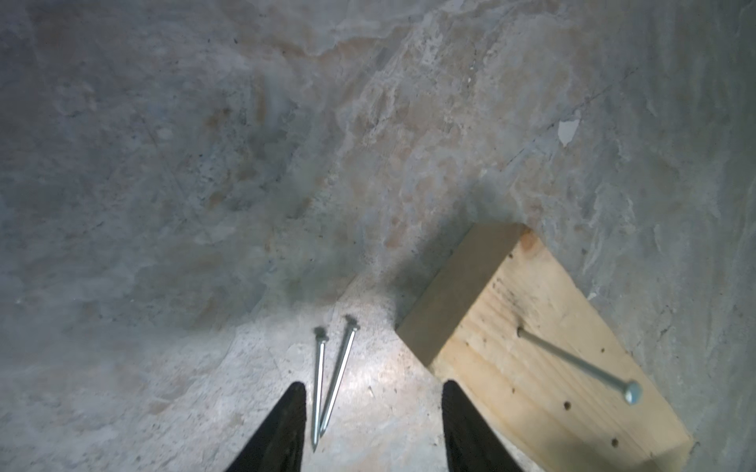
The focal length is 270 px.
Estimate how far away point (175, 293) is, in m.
0.119
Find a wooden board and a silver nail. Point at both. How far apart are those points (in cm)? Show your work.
Wooden board: pixel (502, 286), depth ≈ 12.3 cm
Silver nail: pixel (352, 327), depth ≈ 14.0 cm
Offset across the image ≈ 7.4 cm
Depth offset = 14.0 − 12.3 = 1.7 cm
Straight-line distance = √(offset across the image² + depth offset²) = √(7.4² + 1.7²) = 7.6 cm
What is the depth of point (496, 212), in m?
0.165
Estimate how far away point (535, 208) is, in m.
0.173
